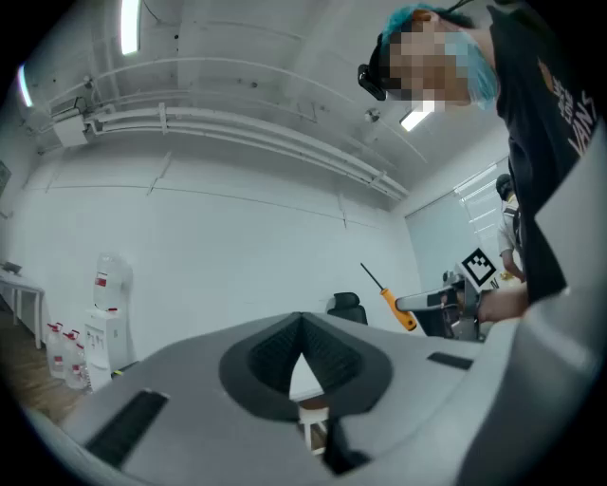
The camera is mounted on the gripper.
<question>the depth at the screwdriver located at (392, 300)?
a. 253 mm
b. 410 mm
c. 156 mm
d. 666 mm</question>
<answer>a.</answer>
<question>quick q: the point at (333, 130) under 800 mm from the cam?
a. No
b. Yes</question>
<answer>a.</answer>
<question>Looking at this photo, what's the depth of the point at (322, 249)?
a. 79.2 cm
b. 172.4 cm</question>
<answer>b.</answer>
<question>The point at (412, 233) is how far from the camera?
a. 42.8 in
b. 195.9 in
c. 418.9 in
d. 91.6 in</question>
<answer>d.</answer>
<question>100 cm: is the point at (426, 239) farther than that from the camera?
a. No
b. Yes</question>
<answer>b.</answer>
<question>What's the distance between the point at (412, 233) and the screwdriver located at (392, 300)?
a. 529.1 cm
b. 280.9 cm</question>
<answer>b.</answer>
